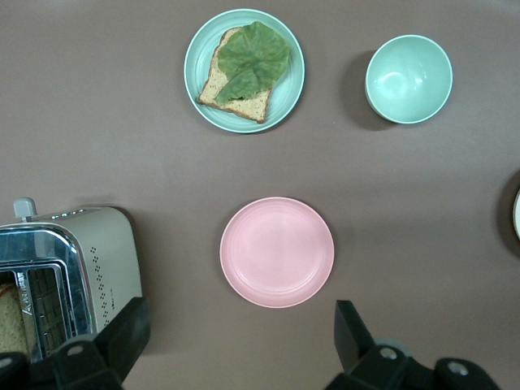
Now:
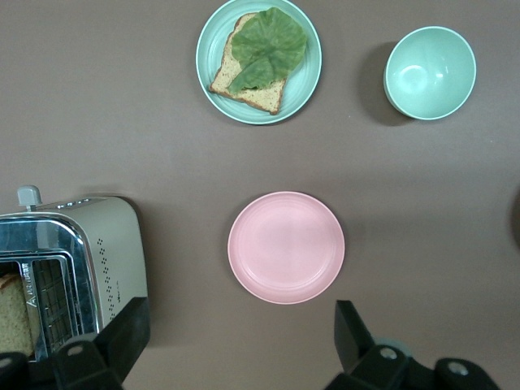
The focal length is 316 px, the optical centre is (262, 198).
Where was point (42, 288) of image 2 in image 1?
[38, 296]
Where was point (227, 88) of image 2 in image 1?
[214, 100]
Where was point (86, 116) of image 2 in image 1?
[80, 130]
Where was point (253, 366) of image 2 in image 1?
[249, 371]
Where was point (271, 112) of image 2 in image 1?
[258, 121]
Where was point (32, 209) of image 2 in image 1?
[27, 220]
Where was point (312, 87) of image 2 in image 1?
[296, 95]
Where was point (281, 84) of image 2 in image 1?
[266, 93]
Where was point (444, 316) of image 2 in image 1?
[436, 316]
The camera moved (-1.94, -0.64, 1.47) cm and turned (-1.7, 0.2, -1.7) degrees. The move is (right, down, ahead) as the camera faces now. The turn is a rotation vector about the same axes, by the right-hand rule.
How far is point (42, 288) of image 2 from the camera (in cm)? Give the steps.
In image 1: (38, 296)
Lens distortion: small
With the camera's turn undone = (38, 296) rotated by (1.7, -0.2, 1.7) degrees = (36, 279)
Shift in y = 279 - 288 = -9 px, too small to triangulate
Depth by eye: about 40.3 cm
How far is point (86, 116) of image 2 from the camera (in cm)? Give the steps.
In image 1: (80, 130)
Lens distortion: small
With the camera's turn undone = (80, 130) rotated by (1.7, -0.2, 1.7) degrees = (79, 115)
Shift in x = 79 - 86 = -7 px, too small to triangulate
Depth by eye: about 52.9 cm
